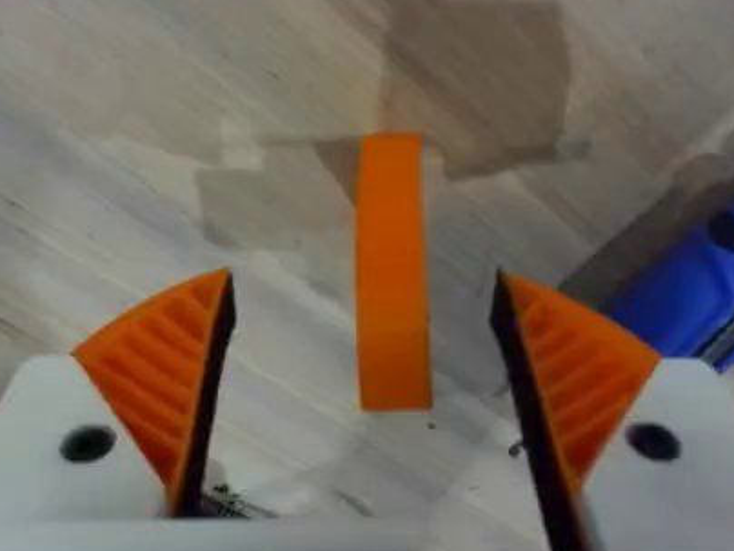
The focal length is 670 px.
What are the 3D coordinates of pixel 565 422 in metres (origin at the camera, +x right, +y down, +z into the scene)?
(0.038, 0.028, 0.127)

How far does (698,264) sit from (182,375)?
0.169 meters

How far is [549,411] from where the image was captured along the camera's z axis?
0.429ft

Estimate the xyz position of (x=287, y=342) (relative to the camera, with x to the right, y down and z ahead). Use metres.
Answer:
(-0.035, 0.029, 0.290)

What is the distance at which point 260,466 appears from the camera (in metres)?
0.347

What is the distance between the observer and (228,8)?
8.00 inches

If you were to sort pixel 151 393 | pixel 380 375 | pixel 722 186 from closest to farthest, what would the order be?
pixel 151 393 → pixel 380 375 → pixel 722 186

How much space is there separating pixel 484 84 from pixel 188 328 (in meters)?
0.126

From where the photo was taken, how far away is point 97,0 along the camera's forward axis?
0.665 ft

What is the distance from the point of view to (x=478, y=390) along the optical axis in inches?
12.08

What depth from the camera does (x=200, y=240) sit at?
0.258 meters

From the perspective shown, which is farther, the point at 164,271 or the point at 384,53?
the point at 164,271

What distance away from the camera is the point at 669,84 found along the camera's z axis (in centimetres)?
21.5

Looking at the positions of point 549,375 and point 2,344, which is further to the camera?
point 2,344

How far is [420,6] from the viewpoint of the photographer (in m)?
0.202

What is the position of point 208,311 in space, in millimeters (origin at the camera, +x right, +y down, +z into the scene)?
(-38, 9, 160)

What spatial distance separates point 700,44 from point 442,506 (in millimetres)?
261

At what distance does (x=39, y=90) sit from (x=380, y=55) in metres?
0.115

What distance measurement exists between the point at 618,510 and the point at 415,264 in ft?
0.291

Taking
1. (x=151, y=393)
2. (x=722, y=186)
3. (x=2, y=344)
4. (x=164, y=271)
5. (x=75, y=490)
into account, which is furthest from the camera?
(x=2, y=344)

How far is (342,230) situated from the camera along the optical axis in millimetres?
253

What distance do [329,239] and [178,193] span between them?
2.31 inches

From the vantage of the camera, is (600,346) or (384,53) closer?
(600,346)
